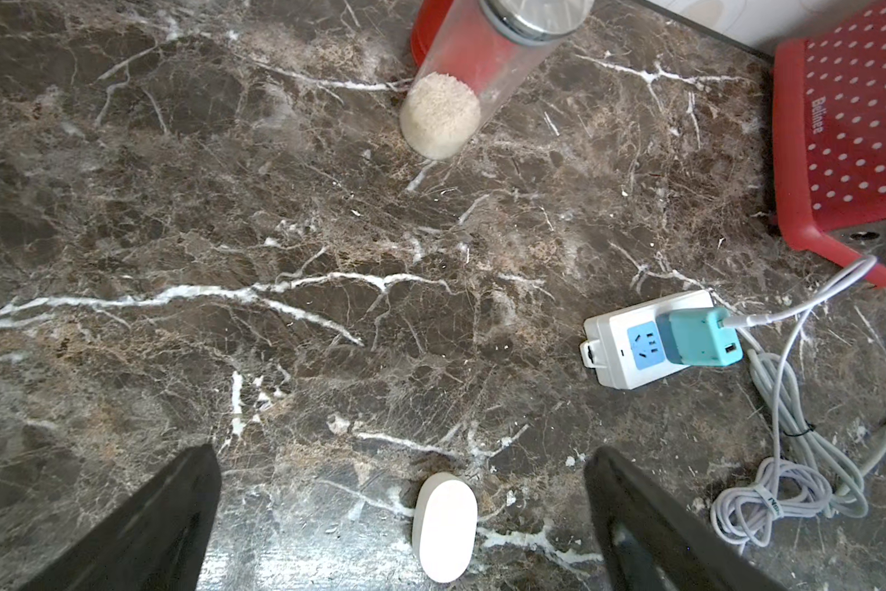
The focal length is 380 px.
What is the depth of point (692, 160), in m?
0.433
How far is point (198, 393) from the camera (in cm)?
25.1
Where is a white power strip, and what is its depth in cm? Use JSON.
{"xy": [623, 349], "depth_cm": 31.9}
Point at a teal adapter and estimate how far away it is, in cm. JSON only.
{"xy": [705, 343], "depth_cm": 29.6}
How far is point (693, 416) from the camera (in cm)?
36.7
